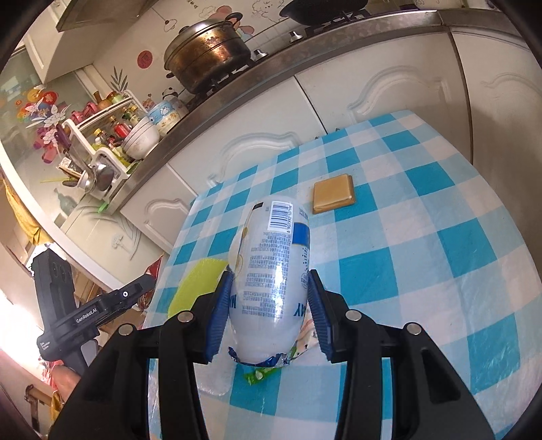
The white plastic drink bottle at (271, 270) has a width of 3.9 centimeters.
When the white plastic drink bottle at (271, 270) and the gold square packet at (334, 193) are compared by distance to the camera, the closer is the white plastic drink bottle.
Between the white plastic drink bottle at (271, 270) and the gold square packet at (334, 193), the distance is 21.0 centimeters.
